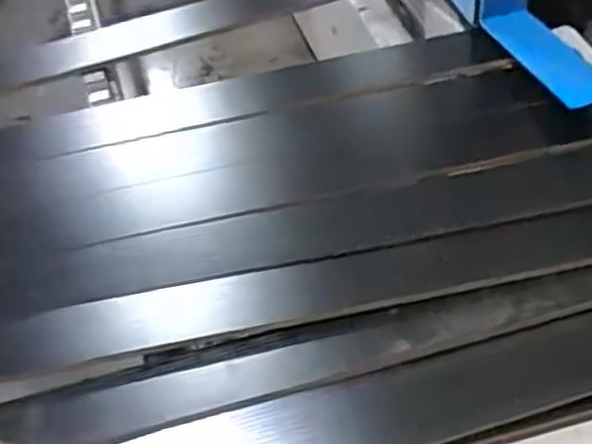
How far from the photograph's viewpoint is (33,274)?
93.5 cm

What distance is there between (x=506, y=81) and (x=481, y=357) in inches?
17.28

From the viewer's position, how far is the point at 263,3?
1.252m

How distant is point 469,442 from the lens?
772 millimetres

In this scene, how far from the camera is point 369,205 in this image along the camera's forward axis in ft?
3.065

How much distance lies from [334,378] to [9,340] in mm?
378

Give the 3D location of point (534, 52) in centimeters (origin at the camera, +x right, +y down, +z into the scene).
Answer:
(36.5, -26.0, 108.2)

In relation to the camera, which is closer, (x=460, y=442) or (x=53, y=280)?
(x=460, y=442)

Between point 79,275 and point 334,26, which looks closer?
point 79,275

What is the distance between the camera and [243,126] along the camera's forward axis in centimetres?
105.6

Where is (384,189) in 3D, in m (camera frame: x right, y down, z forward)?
(0.116, -0.043, 0.945)

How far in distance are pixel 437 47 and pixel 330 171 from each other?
291mm

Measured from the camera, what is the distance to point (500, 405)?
75.6cm

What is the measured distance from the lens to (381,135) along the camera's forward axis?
3.278 feet

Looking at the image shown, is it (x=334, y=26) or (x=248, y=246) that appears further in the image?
(x=334, y=26)

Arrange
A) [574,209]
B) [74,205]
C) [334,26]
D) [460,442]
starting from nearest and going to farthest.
[460,442]
[574,209]
[74,205]
[334,26]

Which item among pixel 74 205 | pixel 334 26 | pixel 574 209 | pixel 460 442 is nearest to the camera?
pixel 460 442

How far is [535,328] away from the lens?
801 millimetres

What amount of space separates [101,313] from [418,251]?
38.5cm

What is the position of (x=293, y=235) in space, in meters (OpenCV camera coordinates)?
(-0.002, 0.017, 0.917)

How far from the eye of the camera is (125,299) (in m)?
0.895

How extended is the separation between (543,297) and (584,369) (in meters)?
0.098

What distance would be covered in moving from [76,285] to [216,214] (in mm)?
188
